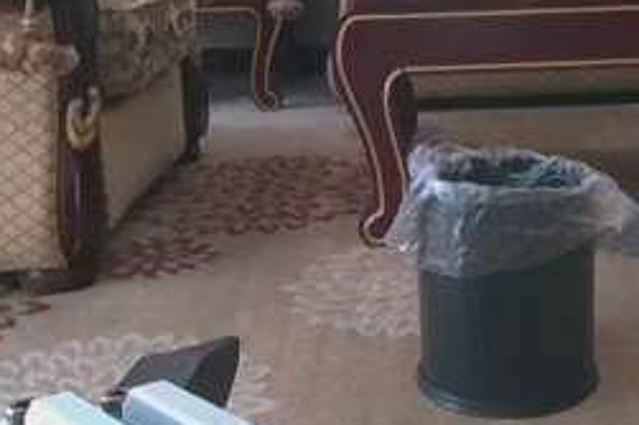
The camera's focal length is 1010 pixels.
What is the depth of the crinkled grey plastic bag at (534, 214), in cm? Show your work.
Physical span ≈ 26.4 cm
Opposite edges: (402, 209), (630, 219)
Apparent span = √((630 − 402)² + (219 − 209)²) = 228 px
Depth = focal length × physical span / apparent span = 1010 × 26.4 / 228 = 116.9 cm
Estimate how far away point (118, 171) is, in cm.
179.5
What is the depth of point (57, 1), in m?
1.501
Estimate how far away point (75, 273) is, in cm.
157.8
